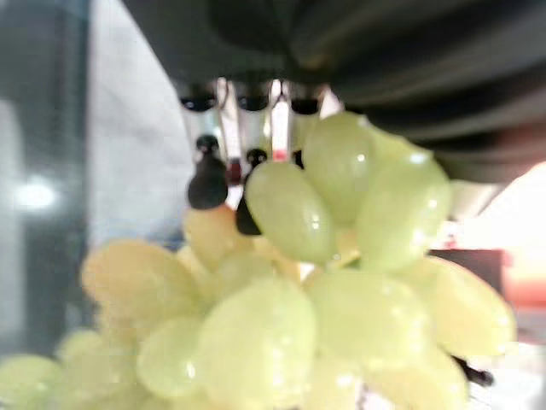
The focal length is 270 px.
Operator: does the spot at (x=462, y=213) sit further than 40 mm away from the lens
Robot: Yes
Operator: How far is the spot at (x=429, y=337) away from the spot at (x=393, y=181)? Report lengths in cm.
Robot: About 4 cm.
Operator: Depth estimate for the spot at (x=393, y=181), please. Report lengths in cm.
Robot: The camera is 7 cm from the spot at (x=393, y=181).
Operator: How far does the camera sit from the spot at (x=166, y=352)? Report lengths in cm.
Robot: 7 cm.
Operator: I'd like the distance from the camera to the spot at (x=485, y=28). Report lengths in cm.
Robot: 4 cm or so.
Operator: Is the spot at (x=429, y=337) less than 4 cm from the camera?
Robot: No
